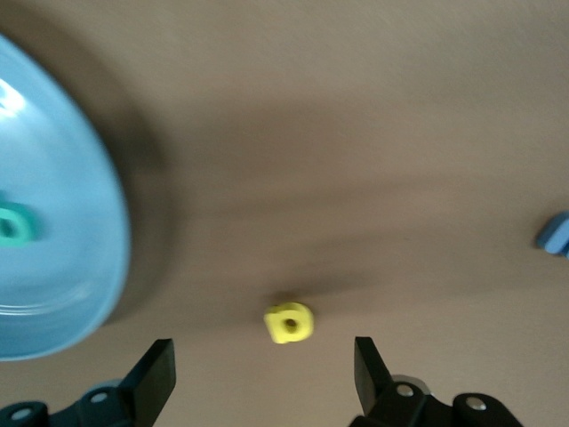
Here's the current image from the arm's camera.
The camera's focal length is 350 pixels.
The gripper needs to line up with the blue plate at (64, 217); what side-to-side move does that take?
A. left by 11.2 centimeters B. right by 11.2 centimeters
A. left by 11.2 centimeters
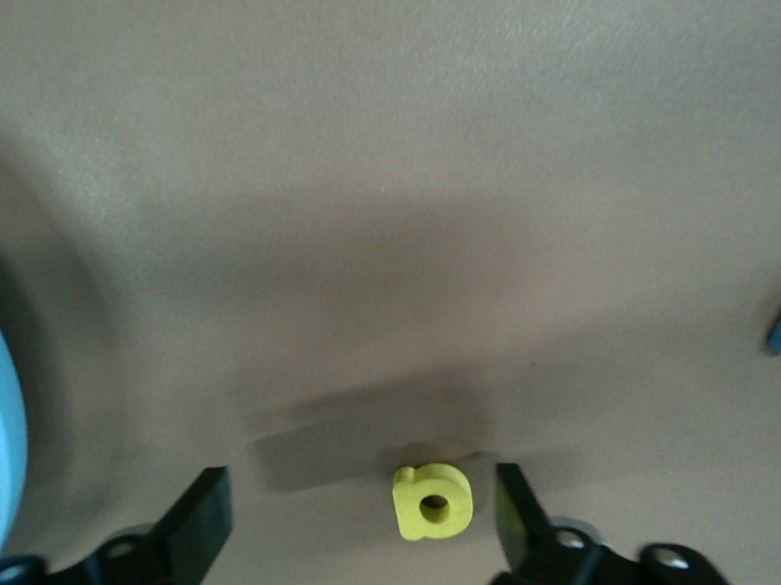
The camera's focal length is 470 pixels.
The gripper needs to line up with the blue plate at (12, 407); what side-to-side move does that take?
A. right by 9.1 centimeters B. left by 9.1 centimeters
B. left by 9.1 centimeters
